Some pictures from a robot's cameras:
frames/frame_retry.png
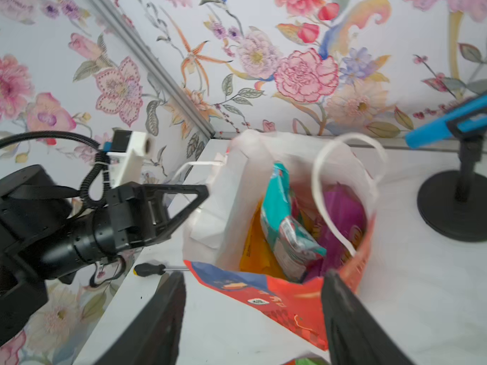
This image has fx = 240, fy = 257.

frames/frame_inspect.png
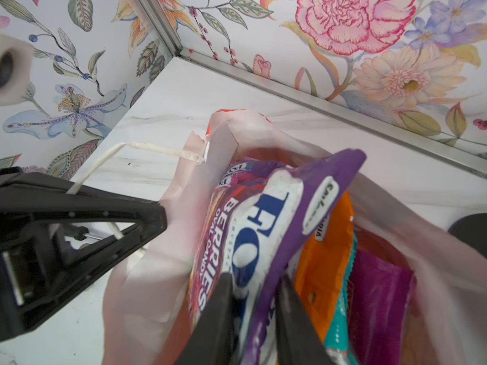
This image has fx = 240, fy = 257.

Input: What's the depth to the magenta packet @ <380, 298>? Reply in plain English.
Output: Measured from the camera, the magenta packet @ <380, 298> is 17.7 cm away.
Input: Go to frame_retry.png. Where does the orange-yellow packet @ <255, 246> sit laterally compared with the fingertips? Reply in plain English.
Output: Taken left-right from the claw, the orange-yellow packet @ <255, 246> is located 0.9 cm to the right.
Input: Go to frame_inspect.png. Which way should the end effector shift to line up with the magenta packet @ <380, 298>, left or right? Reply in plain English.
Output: The magenta packet @ <380, 298> lies to the gripper's right.
